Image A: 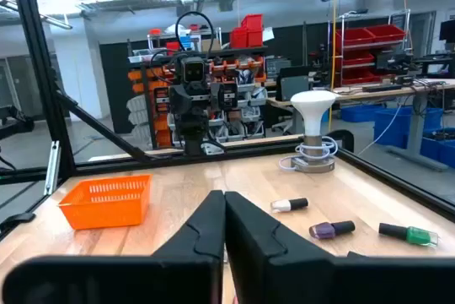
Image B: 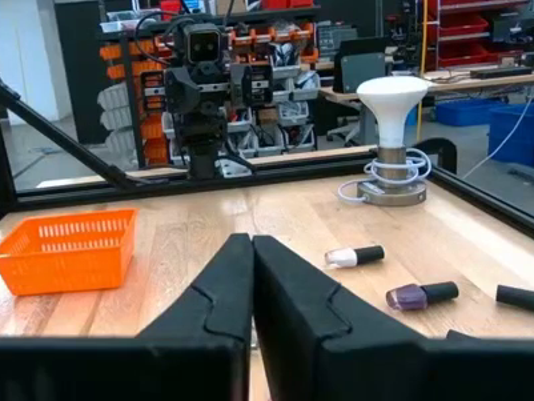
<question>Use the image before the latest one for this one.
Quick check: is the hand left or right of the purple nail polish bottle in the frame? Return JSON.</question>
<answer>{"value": "left"}</answer>
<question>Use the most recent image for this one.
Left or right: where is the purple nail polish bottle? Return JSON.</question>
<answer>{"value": "right"}</answer>
